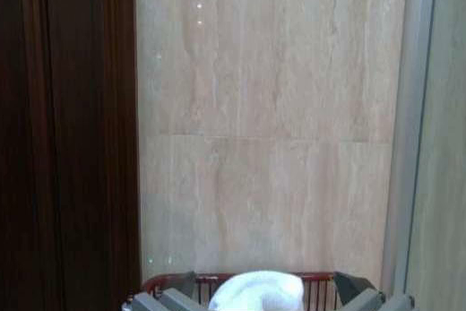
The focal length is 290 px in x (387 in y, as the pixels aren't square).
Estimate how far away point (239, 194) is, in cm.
54.5
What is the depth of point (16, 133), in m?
0.57
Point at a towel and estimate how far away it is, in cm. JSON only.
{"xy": [263, 290], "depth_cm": 49.9}
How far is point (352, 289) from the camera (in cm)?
16.4
